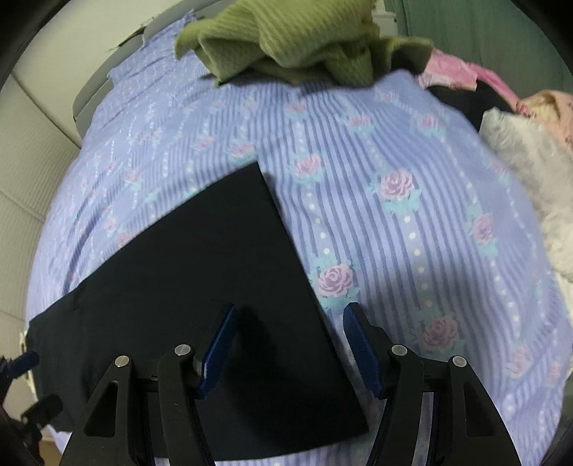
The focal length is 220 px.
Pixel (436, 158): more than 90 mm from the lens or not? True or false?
True.
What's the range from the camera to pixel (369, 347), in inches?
3.0 in.
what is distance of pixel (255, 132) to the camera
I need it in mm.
182 mm.
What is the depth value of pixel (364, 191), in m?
0.129 m.
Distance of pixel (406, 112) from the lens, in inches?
5.7 in.
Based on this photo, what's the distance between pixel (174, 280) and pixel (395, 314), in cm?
14.7 cm.
